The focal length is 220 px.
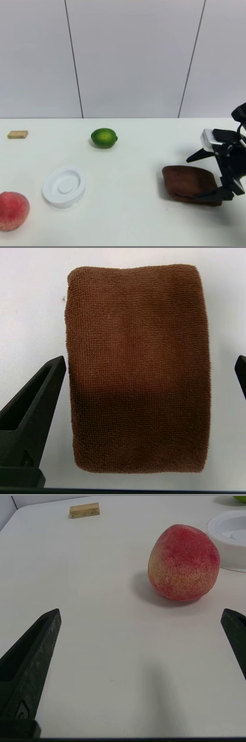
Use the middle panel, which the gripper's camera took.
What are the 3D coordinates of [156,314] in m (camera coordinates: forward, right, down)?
(0.128, 0.019, -0.033)

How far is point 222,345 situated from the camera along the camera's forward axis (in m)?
0.179

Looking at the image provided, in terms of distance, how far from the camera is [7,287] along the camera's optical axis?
6.96 inches

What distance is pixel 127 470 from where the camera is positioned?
0.435 ft

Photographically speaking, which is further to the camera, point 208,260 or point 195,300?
point 208,260

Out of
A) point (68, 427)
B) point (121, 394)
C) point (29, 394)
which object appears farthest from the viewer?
point (68, 427)

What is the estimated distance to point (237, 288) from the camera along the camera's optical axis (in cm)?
18.4

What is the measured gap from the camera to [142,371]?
0.123 meters

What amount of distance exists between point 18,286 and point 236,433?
0.209 m

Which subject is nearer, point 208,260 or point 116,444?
point 116,444

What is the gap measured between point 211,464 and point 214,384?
63 millimetres

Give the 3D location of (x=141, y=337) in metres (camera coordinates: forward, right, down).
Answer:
(0.125, 0.010, -0.019)

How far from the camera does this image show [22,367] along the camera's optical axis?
172 millimetres

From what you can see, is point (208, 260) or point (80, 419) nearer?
point (80, 419)

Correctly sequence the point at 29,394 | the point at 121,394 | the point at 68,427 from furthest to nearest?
the point at 68,427, the point at 121,394, the point at 29,394

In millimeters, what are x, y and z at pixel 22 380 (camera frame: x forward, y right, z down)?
(171, -76, 7)

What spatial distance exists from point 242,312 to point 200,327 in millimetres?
82

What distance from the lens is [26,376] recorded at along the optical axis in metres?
0.171

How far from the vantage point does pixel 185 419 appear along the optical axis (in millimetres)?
125

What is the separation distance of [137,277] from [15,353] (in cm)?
10.9

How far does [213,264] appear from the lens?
0.607 ft

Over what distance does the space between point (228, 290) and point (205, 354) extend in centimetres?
9.2

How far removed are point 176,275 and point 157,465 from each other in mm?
114
